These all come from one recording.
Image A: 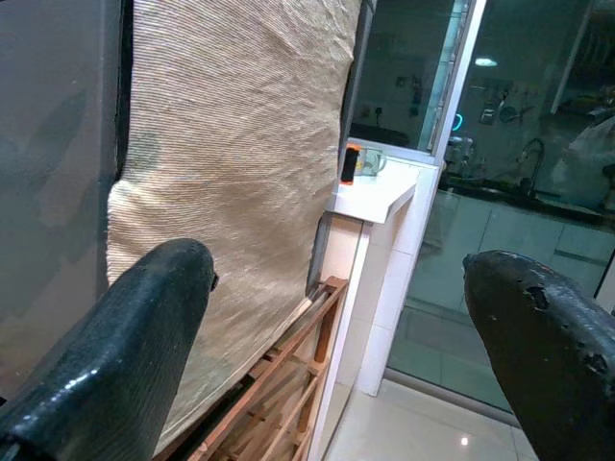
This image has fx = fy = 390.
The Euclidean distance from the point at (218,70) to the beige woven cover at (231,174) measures 70mm.
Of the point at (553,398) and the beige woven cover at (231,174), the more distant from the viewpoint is the beige woven cover at (231,174).
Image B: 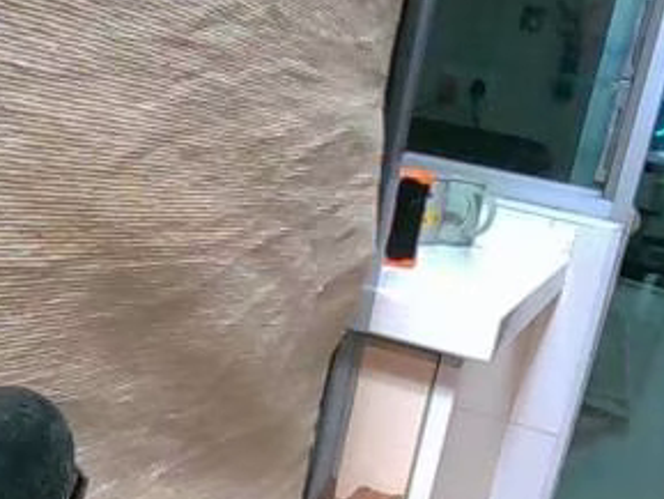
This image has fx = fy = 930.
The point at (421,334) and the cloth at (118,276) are 433mm apart.
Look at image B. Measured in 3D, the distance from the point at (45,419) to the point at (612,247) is 1035mm.
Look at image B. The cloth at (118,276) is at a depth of 277mm.
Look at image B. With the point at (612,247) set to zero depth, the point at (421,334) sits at -382mm.
